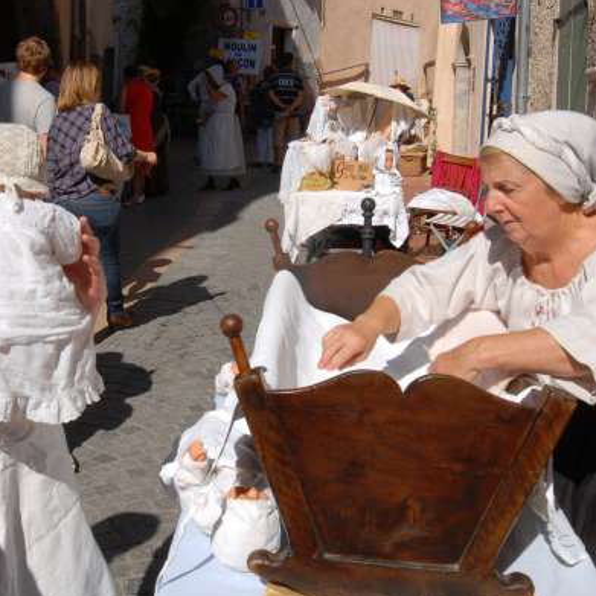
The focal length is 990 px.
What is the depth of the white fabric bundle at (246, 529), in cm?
194.3
